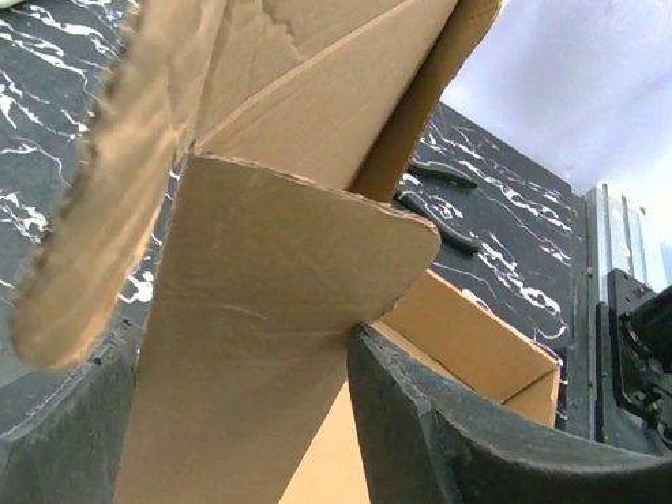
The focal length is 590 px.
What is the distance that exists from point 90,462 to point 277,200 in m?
0.059

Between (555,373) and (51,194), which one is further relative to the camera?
(555,373)

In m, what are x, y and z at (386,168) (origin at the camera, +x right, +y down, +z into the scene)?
(0.023, -0.040, 0.289)

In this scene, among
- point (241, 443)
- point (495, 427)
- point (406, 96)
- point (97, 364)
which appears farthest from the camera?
point (406, 96)

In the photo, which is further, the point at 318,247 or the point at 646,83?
the point at 646,83

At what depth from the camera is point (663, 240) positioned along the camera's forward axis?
2.686ft

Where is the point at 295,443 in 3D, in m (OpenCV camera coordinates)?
(-0.012, 0.055, 0.167)

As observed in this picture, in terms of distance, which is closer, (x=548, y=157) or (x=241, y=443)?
(x=241, y=443)

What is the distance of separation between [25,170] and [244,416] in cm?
30.9

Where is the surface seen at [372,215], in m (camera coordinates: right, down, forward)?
(0.007, -0.007, 0.120)

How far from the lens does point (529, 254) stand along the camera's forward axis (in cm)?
63.5

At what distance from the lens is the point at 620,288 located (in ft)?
2.170

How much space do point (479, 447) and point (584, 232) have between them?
28.78 inches

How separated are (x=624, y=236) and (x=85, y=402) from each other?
2.583 feet

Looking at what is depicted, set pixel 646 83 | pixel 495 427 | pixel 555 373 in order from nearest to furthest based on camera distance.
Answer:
pixel 495 427 < pixel 555 373 < pixel 646 83

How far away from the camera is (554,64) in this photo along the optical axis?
765 millimetres

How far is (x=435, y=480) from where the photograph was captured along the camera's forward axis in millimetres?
82

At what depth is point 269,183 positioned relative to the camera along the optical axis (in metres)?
0.108

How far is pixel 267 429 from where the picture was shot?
15.9 cm

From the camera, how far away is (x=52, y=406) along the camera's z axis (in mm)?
83

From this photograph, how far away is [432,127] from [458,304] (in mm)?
359

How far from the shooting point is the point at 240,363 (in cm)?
14.0

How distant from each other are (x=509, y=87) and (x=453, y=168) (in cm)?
20.5
